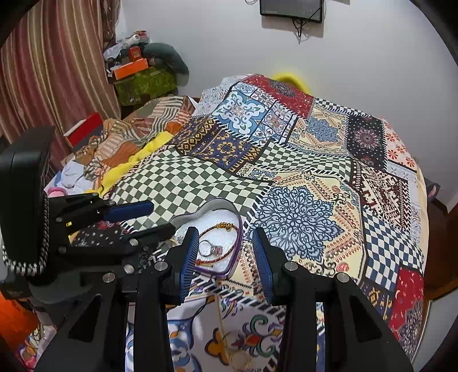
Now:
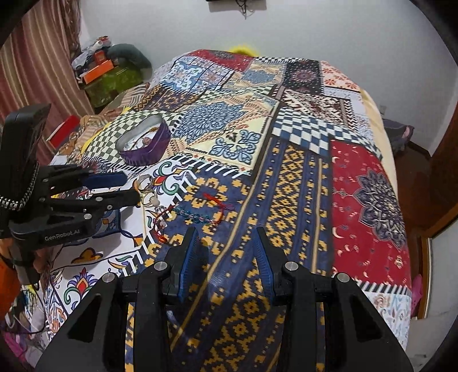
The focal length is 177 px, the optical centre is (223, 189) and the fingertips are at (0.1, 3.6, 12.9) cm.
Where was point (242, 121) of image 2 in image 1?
[342, 255]
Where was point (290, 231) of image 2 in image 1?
out of view
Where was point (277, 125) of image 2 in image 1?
[370, 261]
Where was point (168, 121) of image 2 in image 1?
[238, 206]
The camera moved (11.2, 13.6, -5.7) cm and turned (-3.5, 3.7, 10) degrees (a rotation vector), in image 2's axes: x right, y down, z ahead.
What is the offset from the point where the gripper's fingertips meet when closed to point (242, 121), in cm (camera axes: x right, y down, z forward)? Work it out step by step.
Match in image 1: (342, 255)
Lens distortion: too large to triangulate
Depth by eye ≈ 23.1 cm
Right of the camera ≈ 2.7 cm
Down from the camera ≈ -9.3 cm
From the fingertips = (right, down, depth) - fingertips = (2.7, -9.3, 23.1) - (0.1, 3.6, 12.9) = (2.6, -12.9, 10.2) cm
Between the fingers? no
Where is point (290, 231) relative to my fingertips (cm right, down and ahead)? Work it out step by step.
Match in image 1: out of view, so can't triangulate
Depth by eye ≈ 13.5 cm
Right of the camera ≈ 5.5 cm
Down from the camera ≈ 3.4 cm
From the fingertips = (right, down, depth) - fingertips = (5.5, 3.4, 13.5) - (0.1, 3.6, 12.9) = (5.4, -0.2, 0.6) cm
Between the fingers? no
